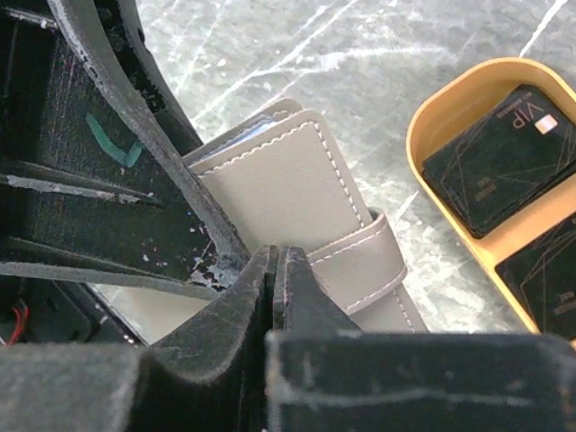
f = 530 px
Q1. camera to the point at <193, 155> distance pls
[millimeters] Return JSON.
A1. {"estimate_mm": 151}

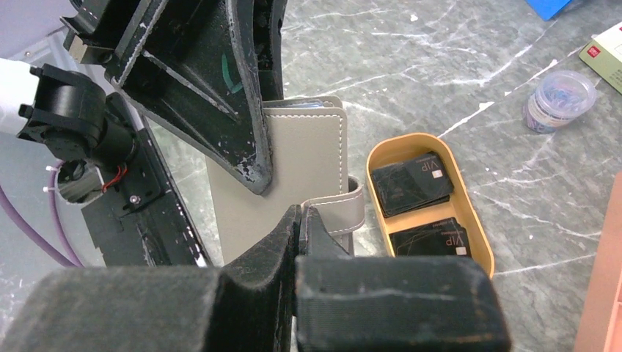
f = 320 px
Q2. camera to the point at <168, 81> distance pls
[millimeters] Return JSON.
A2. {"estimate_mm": 148}

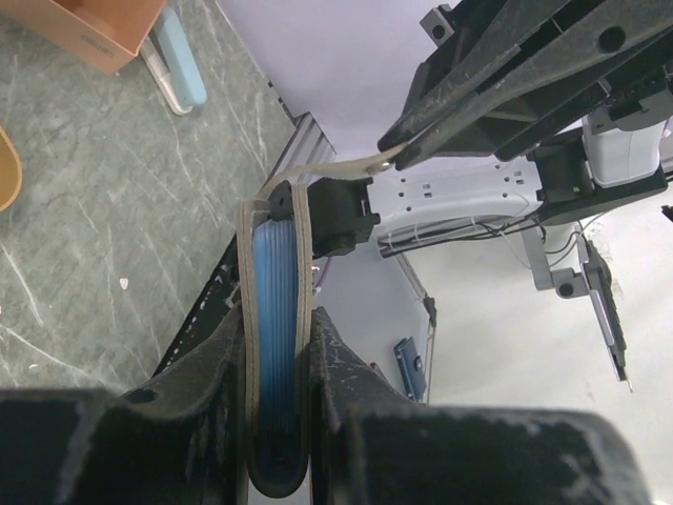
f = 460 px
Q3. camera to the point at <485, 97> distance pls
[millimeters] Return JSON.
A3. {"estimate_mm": 157}

